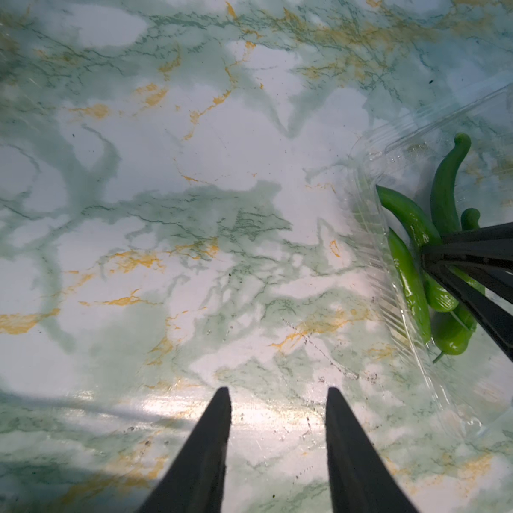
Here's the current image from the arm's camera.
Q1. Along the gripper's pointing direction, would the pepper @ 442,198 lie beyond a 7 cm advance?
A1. Yep

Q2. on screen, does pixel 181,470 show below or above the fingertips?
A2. Below

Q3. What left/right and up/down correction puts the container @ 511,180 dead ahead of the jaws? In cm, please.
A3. 19.7 cm right; 2.3 cm up

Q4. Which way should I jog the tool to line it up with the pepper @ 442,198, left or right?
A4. Right

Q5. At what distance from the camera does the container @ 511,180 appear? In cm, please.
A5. Approximately 23.8 cm

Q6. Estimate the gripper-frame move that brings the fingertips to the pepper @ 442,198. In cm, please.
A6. 12.1 cm right; 2.1 cm up; 13.3 cm forward

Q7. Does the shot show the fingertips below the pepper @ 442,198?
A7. Yep

